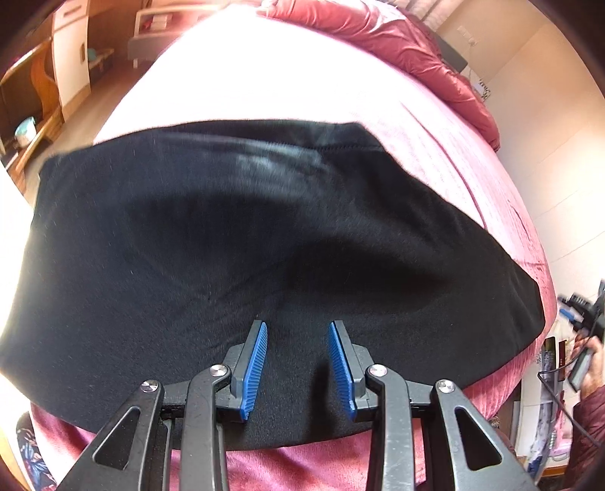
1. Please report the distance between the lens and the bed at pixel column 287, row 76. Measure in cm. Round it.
The bed at pixel column 287, row 76 sits about 26 centimetres away.
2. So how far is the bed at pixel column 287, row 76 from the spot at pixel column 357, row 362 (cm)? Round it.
It's about 36 centimetres.
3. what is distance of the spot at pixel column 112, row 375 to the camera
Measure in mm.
The spot at pixel column 112, row 375 sits about 80 millimetres away.
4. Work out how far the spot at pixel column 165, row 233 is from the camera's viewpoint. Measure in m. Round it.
Estimated at 0.12 metres.
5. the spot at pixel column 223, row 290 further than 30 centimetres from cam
no
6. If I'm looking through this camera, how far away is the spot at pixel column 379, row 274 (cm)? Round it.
Approximately 15 centimetres.
